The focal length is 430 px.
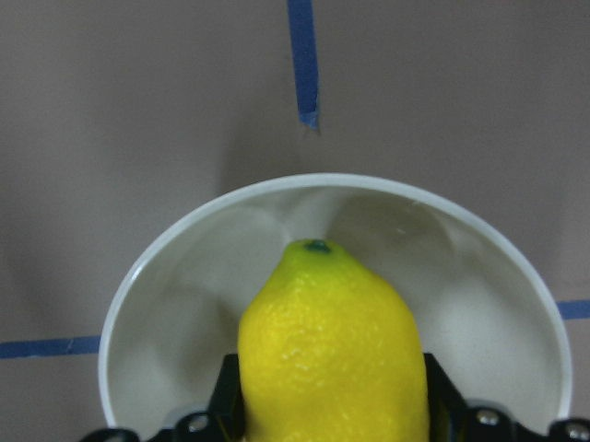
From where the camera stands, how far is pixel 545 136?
177 millimetres

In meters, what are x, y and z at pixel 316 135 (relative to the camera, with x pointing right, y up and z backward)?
(0.008, 0.037, -0.184)

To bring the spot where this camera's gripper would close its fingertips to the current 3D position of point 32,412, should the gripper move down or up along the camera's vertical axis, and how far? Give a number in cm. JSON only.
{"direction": "down", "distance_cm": 5.0}

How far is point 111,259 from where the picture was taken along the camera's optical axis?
20.8 cm

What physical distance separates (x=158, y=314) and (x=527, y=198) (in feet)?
0.526

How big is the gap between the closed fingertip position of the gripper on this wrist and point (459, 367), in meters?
0.069

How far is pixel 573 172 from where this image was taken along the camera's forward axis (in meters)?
0.181

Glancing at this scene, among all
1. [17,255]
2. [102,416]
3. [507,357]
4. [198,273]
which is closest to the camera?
[507,357]

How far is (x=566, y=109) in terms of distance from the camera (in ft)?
0.569

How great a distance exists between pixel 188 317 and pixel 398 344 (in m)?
0.091

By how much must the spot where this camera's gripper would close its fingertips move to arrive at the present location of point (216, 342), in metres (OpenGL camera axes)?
(-0.048, 0.003, -0.032)

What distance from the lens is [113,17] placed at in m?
0.175

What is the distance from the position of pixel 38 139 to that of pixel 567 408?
0.230m

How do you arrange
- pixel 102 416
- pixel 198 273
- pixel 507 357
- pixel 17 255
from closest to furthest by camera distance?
pixel 507 357
pixel 198 273
pixel 17 255
pixel 102 416

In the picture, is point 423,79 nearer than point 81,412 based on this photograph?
Yes

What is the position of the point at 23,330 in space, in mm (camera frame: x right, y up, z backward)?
(-143, -57, -224)

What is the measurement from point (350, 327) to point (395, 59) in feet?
0.358

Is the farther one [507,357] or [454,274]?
[454,274]

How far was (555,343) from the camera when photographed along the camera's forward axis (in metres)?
0.132

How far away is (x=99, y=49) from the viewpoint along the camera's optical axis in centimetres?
18.0

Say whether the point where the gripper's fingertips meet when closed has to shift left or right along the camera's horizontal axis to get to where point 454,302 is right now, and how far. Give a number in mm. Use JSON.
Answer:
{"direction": "right", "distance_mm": 58}

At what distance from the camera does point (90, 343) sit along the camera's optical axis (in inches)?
8.78

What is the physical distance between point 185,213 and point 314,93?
79mm

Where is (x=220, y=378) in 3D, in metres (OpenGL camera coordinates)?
(-0.024, -0.050, -0.136)

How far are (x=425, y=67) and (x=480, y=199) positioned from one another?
0.061 metres

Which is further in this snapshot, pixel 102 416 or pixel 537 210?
pixel 102 416

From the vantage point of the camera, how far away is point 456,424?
11.2cm
